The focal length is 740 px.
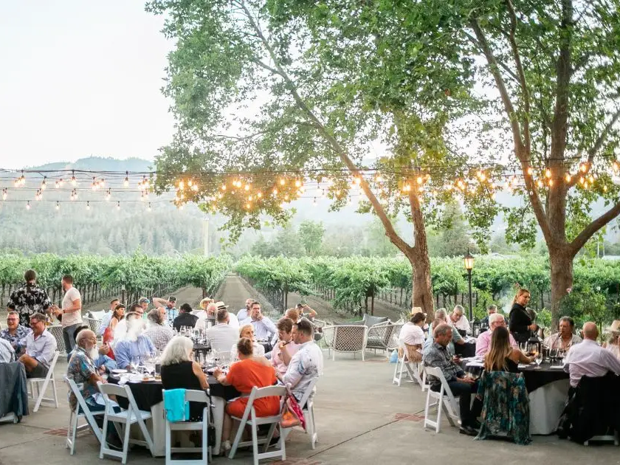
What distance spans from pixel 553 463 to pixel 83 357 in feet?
13.9

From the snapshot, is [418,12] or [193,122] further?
[193,122]

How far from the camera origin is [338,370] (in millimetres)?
12225

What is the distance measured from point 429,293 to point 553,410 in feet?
31.6

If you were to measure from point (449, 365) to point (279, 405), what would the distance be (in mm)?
2030

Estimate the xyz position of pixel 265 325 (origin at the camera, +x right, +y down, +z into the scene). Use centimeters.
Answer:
(-66, 138, 1082)

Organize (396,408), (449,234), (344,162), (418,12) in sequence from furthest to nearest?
(449,234)
(344,162)
(418,12)
(396,408)

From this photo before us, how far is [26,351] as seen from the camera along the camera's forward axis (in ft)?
28.1

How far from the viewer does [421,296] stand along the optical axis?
17069mm

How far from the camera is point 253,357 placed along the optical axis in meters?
6.40

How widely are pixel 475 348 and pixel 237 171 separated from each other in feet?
31.5

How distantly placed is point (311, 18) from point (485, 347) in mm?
10017

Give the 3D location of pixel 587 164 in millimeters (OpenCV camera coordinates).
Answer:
(4706, -1158, 12732)

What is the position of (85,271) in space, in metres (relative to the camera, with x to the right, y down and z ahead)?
(-9.13, 1.60, 29.48)

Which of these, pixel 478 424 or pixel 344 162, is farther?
pixel 344 162

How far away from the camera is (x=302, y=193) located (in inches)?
642

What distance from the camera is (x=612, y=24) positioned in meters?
11.9

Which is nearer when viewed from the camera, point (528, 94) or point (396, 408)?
point (396, 408)

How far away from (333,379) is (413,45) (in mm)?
5377

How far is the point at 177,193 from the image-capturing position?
16901mm

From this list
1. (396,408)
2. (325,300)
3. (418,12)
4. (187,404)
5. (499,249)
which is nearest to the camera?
(187,404)

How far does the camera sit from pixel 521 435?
7.02 metres

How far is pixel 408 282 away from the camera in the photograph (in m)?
26.9
